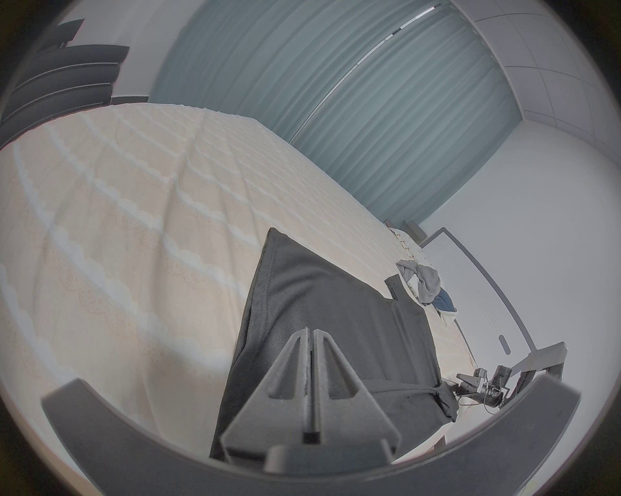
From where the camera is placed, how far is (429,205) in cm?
171.0

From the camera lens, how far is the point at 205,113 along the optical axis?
0.454 meters

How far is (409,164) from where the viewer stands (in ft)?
4.703

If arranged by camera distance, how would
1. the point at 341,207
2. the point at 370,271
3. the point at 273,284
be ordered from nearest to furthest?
the point at 273,284, the point at 370,271, the point at 341,207

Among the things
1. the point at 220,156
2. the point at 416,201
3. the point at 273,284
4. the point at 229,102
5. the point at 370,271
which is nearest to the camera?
the point at 273,284

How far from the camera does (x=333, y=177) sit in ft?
5.067

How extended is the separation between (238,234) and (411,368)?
1.335ft

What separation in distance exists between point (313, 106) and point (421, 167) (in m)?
1.221

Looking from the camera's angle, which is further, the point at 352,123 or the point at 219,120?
the point at 352,123

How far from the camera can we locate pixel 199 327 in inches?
4.54

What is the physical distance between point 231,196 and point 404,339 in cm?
46.1

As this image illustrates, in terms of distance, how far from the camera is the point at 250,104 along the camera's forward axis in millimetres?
1139

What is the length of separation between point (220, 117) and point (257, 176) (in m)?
0.482

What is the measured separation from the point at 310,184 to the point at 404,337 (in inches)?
22.86

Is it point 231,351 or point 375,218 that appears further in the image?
point 375,218

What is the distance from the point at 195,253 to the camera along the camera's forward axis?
0.507 ft

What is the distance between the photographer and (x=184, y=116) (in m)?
0.339

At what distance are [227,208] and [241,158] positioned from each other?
0.772 ft

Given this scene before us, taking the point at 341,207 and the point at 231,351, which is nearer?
the point at 231,351

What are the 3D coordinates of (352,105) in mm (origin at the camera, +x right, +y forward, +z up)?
(366, 1146, 1231)

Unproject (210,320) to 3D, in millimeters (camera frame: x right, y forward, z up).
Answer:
(-86, 125, -63)

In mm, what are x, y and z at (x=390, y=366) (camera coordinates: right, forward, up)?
(137, 230, -200)

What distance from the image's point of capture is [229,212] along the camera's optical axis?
0.231 m
